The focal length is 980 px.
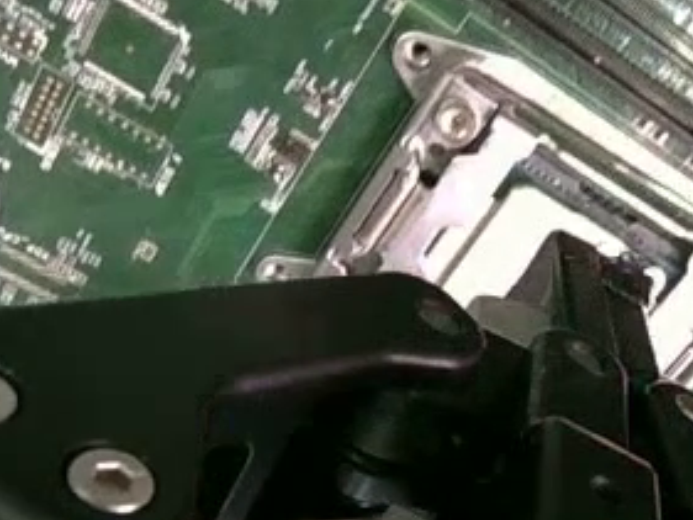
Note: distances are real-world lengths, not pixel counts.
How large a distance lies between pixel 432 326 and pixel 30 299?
145 millimetres

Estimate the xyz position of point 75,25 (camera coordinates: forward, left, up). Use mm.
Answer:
(197, 50, 43)

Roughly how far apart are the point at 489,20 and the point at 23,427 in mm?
132

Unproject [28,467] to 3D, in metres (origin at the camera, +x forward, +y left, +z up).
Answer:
(0.072, 0.022, -0.015)

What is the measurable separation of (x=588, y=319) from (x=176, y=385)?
67mm

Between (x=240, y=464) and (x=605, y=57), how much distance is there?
118 millimetres

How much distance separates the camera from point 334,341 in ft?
0.329

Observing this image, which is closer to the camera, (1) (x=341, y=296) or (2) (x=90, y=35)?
(1) (x=341, y=296)

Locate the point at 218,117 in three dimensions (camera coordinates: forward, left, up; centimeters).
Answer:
(20.1, 2.4, 2.8)

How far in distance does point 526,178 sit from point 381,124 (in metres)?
0.030

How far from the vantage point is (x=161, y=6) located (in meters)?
0.193

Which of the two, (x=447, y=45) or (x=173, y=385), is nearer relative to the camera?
(x=173, y=385)

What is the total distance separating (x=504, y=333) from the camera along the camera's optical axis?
12.7cm

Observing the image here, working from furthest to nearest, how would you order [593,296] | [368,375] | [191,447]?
[593,296]
[368,375]
[191,447]

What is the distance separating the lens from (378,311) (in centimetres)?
10.9

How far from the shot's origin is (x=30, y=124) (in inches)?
8.17

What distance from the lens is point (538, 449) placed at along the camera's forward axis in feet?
0.304

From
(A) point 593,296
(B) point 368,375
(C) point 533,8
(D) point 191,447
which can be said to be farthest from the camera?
(C) point 533,8

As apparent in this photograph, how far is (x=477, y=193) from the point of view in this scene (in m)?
0.191

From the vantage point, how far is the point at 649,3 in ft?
0.575

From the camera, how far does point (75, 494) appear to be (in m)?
0.072

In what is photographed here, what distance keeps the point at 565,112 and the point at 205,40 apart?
0.069 metres
